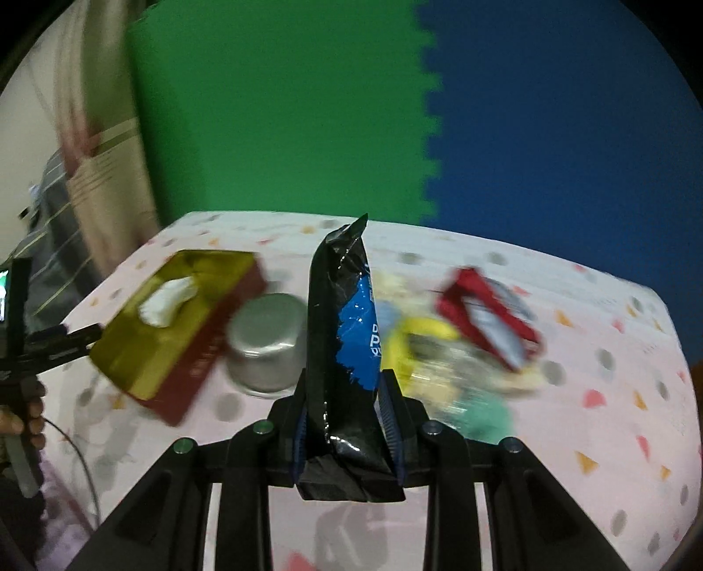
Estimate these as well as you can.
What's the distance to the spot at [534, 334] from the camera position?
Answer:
about 21.0 cm
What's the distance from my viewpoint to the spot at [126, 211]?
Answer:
about 50.6 cm
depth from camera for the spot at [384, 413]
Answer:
about 9.4 cm
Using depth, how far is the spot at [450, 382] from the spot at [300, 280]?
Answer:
about 24.5 cm
